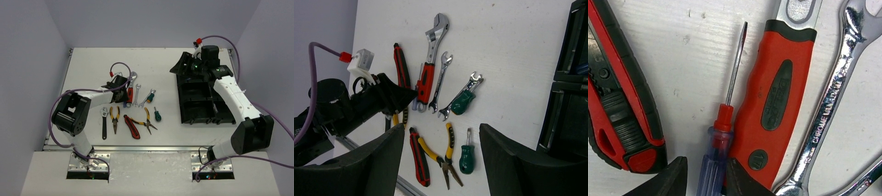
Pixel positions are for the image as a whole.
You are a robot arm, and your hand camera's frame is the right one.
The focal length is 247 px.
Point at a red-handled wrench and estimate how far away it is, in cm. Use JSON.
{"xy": [773, 101], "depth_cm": 14.0}
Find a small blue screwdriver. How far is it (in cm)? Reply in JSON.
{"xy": [712, 170], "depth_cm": 15.1}
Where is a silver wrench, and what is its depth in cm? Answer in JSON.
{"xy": [832, 101], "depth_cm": 15.7}
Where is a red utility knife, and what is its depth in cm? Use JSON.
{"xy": [600, 75], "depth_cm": 12.7}
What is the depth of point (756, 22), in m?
0.141
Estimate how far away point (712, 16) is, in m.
0.137
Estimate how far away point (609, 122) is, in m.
0.130
